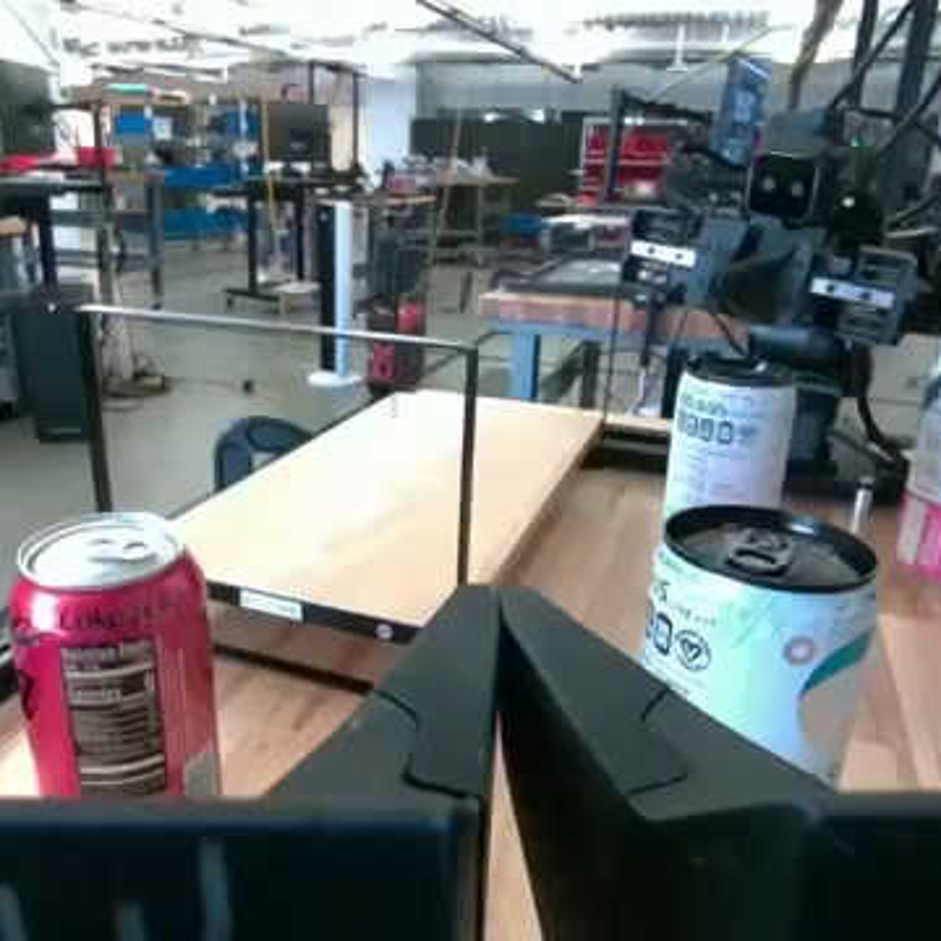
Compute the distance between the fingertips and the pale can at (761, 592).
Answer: Looks like 0.120m.
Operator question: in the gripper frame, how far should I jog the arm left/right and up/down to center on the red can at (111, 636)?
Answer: Go 0.108m to the left and 0.081m down.
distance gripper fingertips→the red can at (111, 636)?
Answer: My estimate: 0.190m.
